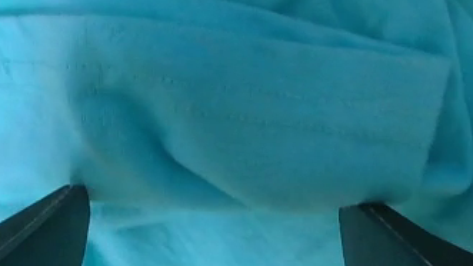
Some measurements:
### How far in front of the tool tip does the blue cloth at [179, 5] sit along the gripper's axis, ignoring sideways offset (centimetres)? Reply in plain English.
Still 2.8 centimetres.

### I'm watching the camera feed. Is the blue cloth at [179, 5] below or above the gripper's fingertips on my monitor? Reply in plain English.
The blue cloth at [179, 5] appears above the gripper's fingertips in the image.

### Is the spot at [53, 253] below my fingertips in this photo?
Yes.

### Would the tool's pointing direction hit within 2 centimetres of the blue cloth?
No.

